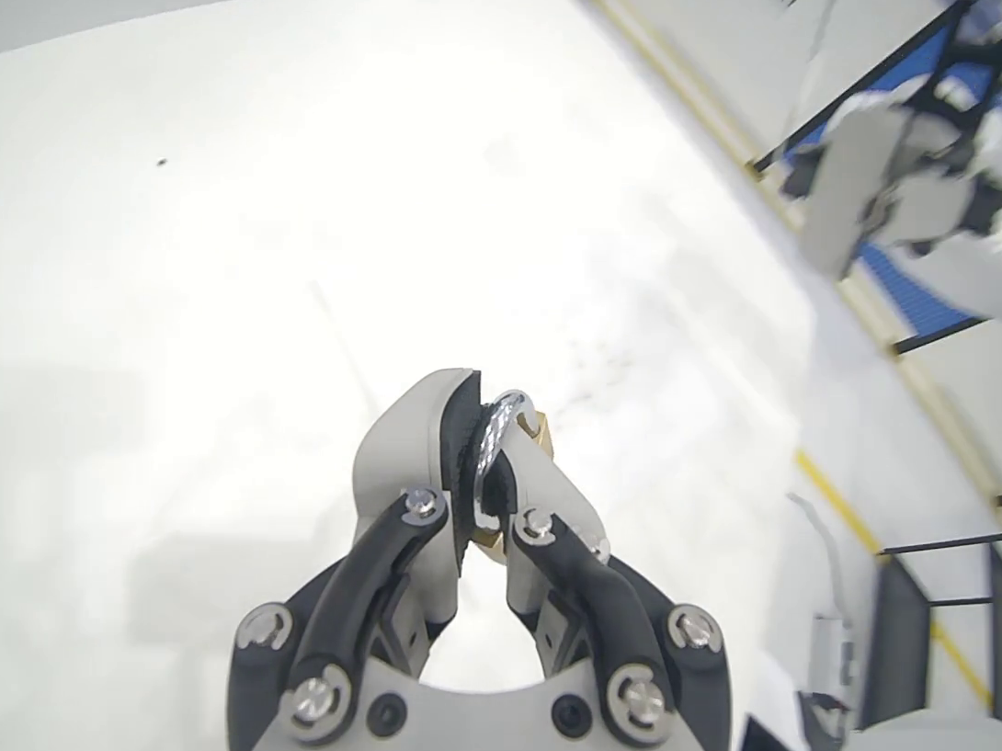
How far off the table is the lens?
8.6 inches.
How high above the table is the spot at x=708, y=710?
6.7 inches.
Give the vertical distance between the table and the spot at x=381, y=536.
5.3 inches.
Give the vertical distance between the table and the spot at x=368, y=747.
6.0 inches.
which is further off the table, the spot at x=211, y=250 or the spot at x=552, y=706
The spot at x=552, y=706.
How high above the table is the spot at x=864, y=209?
7.3 inches.
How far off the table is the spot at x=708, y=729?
6.7 inches.
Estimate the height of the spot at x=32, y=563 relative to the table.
0.0 inches.
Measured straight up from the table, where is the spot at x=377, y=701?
5.8 inches.
